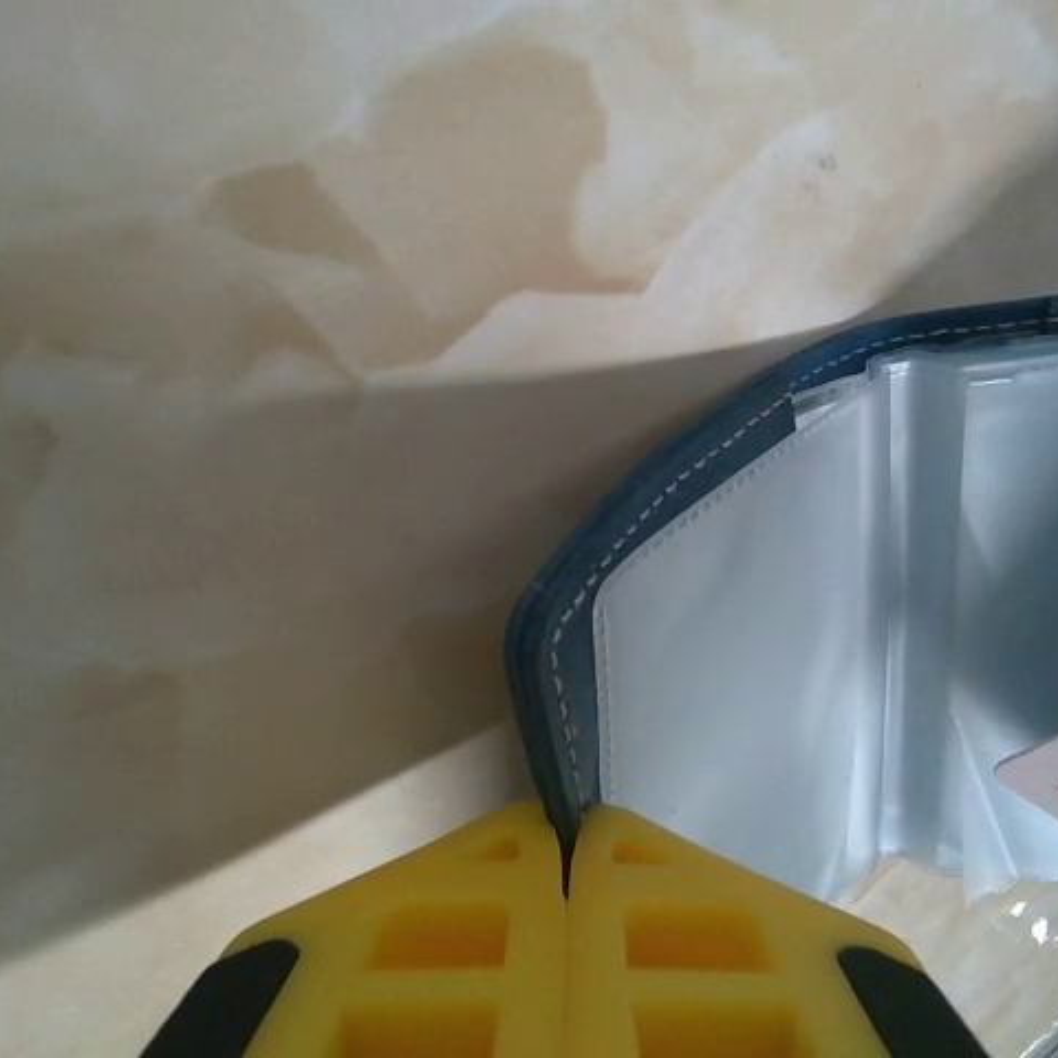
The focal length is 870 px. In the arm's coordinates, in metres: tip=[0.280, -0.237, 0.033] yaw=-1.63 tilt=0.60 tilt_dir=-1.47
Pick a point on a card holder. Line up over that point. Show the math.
Card holder: at (984, 523)
Where the gripper would land: (481, 764)
Error right in the picture ~ 0.077 m
Error up in the picture ~ 0.022 m
Picture right, in the arm's axes = (cos(yaw), sin(yaw)) = (cos(-1.63), sin(-1.63)) = (-0.059, -0.998)
Picture up, in the arm's axes = (-sin(yaw), cos(yaw)) = (0.998, -0.059)
Move = error right * picture right + error up * picture up = 0.077 * (-0.059, -0.998) + 0.022 * (0.998, -0.059) = (0.017, -0.078) m
New position = tip + move = (0.280, -0.237) + (0.017, -0.078) = (0.297, -0.315) m
Distance to move = sqrt(0.017**2 + (-0.078)**2) = 0.080 m
Already lined up (within 0.02 m)? 0.080 >= 0.02, so no
